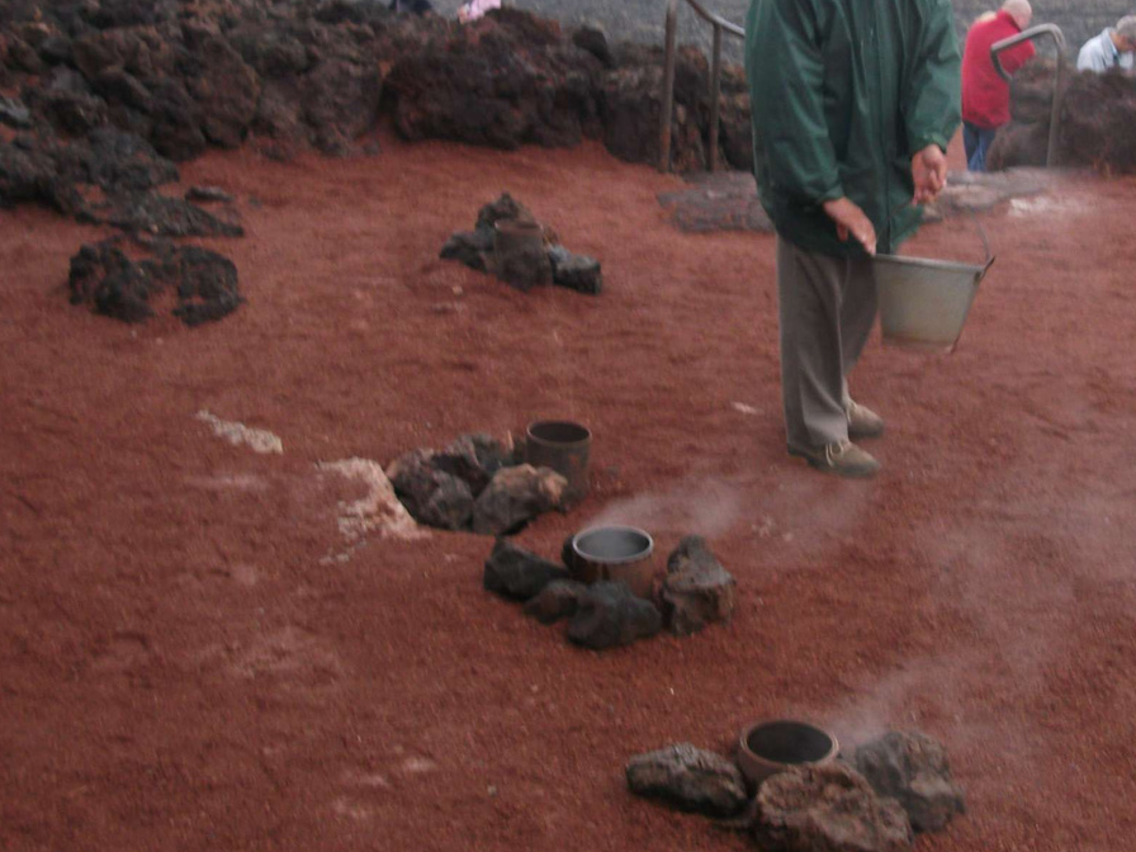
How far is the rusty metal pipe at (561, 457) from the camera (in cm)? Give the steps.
Endpoints: (571, 420), (571, 503)
Actual span ≈ 26.8 cm
Apparent span = 503 - 420 = 83 px
Focal length ≈ 1580 px
Depth = focal length * actual span / apparent span = 1580 * 26.8 / 83 = 510.2 cm
